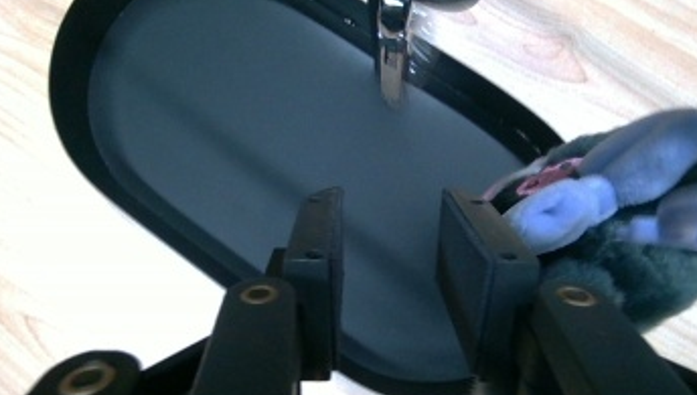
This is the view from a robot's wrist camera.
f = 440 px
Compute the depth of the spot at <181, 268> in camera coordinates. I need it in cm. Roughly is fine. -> 25 cm.
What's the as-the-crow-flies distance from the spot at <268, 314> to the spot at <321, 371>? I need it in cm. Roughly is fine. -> 2 cm.
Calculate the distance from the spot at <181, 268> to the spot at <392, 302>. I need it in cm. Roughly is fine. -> 12 cm.
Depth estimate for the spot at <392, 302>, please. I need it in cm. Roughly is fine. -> 23 cm.
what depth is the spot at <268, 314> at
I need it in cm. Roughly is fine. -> 7 cm.
